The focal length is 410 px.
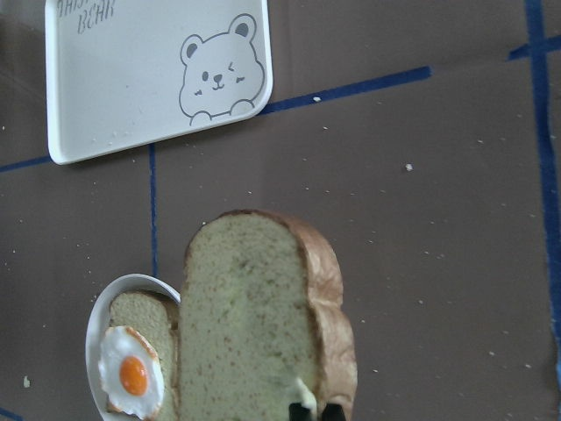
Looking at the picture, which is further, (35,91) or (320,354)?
(35,91)

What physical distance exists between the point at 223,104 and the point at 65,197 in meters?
0.301

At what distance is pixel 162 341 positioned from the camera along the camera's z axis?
0.430 meters

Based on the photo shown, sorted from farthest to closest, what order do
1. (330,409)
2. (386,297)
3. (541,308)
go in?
(386,297)
(541,308)
(330,409)

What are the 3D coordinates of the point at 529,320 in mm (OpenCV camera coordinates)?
(175, 79, 285)

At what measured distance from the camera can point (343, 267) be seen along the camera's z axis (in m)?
0.358

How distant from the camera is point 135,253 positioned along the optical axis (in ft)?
1.635

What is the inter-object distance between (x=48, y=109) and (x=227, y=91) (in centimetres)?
32.3

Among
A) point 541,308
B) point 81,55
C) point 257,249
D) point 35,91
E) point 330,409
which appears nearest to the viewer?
point 330,409

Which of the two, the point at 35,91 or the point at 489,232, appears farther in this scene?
the point at 35,91

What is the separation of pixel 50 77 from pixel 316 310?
604 mm

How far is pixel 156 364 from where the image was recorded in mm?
428

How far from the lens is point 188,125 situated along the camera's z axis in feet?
1.481

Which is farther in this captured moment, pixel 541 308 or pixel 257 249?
pixel 541 308

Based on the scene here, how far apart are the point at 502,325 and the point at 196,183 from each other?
12.52 inches

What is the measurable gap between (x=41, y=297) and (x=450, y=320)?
57.2 cm

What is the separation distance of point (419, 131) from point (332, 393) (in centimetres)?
24.1

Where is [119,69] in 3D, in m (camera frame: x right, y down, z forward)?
(-0.205, -0.177, 0.514)

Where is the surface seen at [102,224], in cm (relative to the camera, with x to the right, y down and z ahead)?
(-23.4, 1.9, 53.1)

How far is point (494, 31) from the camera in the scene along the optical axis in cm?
29.8

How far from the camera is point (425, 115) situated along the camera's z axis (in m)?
0.323

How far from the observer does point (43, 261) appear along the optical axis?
1.979 ft

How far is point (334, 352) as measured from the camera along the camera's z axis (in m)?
0.148
